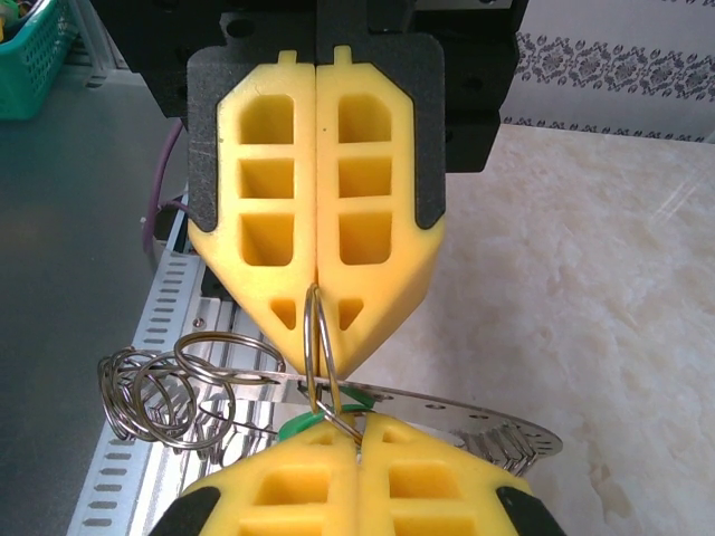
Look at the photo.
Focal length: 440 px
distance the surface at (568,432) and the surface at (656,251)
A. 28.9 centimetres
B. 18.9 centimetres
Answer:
A
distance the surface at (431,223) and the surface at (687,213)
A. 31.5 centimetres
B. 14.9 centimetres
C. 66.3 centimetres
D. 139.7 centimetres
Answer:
C
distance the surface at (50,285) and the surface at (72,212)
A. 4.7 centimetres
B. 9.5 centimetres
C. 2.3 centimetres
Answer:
B
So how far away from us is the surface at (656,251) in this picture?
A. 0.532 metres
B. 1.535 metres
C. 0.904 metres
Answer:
A
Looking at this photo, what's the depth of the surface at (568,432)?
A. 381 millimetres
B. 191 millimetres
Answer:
A
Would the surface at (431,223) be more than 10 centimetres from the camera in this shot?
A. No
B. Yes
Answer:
A
